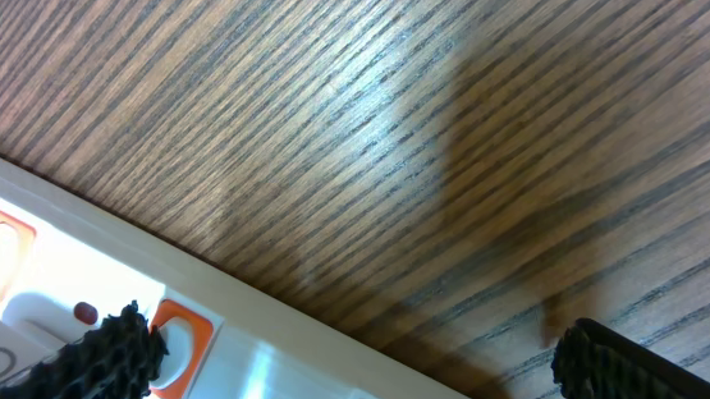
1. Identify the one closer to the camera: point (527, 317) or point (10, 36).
point (527, 317)
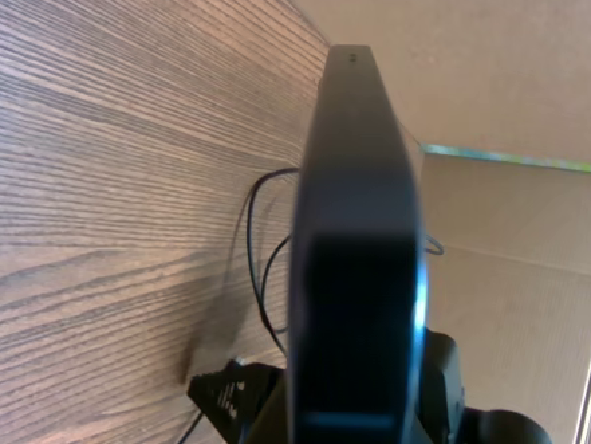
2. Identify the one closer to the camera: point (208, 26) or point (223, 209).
point (208, 26)
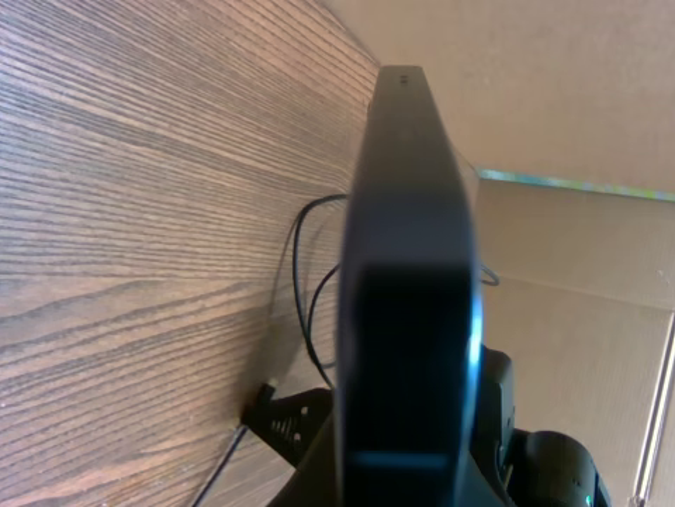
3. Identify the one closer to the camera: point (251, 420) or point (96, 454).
point (96, 454)
